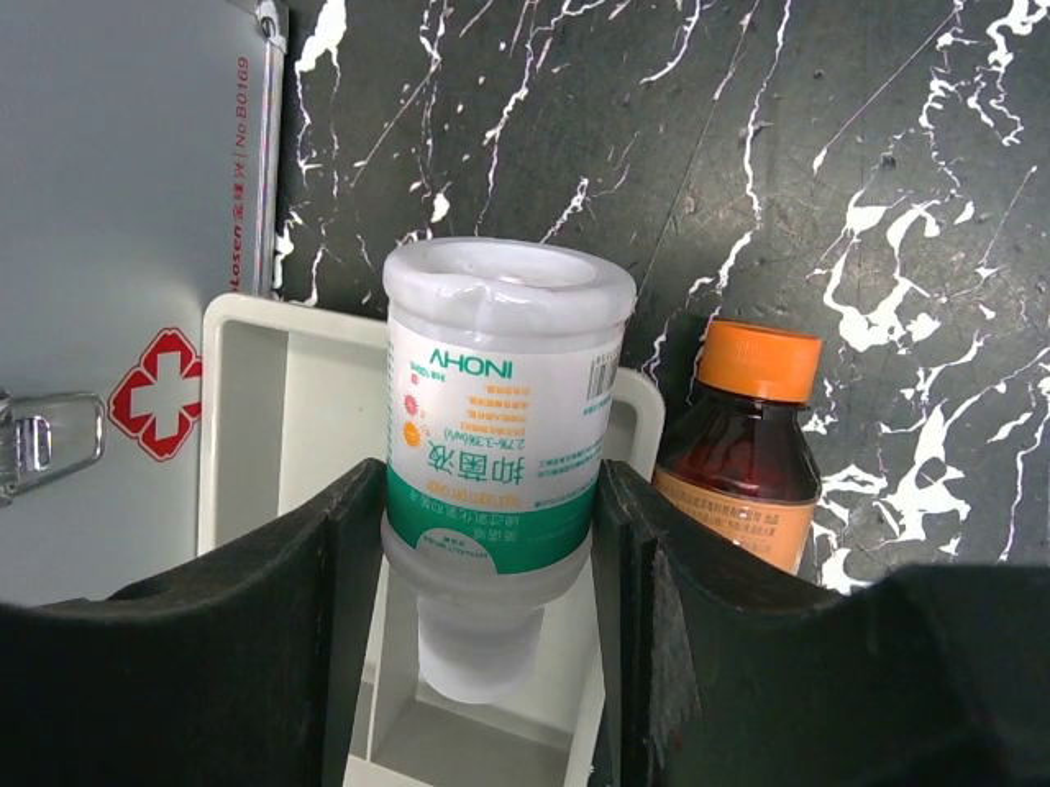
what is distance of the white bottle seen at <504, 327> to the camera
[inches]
4.0 inches.
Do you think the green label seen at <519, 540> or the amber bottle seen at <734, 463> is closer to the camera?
The green label.
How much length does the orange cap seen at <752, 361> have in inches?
1.1 inches.
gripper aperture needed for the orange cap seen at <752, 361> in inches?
0.7 inches.
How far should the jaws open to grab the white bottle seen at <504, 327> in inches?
1.6 inches.
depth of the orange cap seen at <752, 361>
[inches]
6.2 inches.
